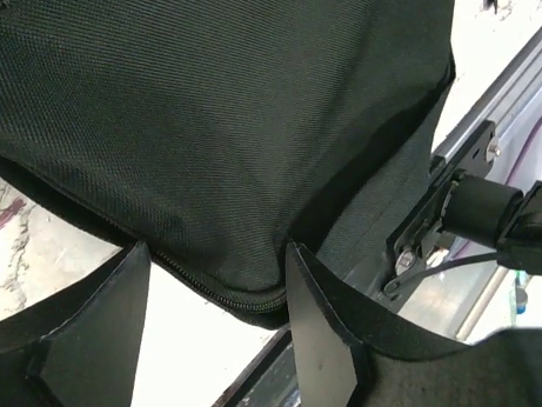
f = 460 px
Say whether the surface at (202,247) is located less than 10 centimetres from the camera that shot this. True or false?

False

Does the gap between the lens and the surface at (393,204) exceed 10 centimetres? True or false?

True

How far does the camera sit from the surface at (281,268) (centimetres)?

~21.3 centimetres

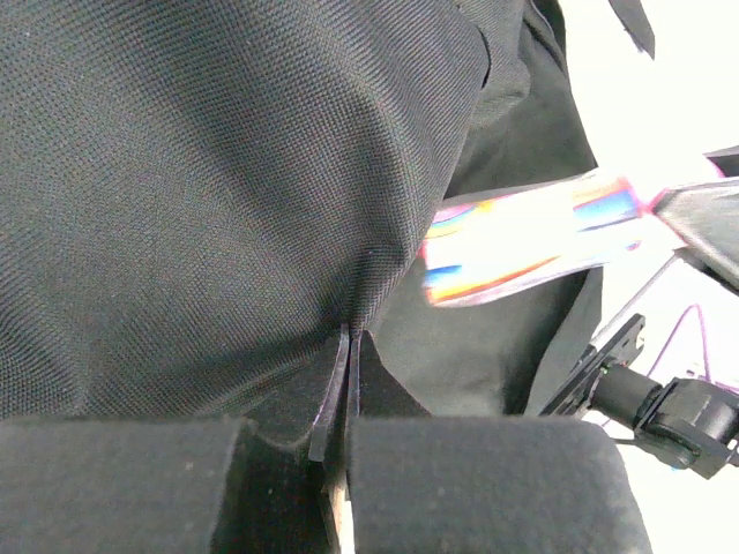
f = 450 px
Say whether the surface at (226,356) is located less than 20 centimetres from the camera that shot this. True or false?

True

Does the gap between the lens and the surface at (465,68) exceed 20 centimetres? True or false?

False

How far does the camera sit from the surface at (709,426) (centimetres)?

~42.5 centimetres

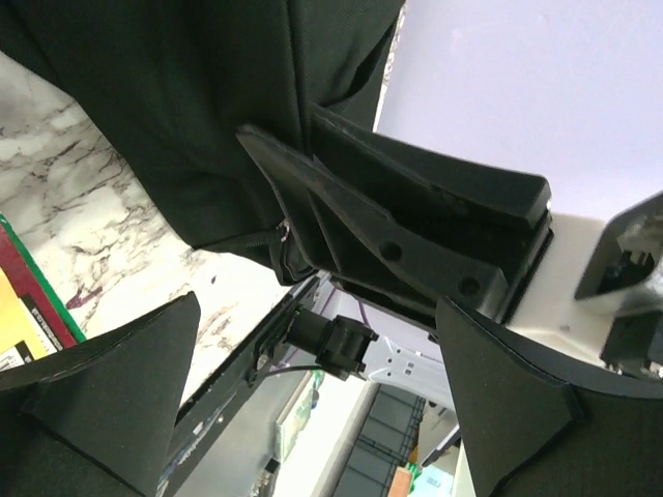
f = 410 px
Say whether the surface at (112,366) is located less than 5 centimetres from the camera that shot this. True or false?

False

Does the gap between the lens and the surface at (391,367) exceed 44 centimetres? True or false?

True

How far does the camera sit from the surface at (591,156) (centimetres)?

~65.5 centimetres

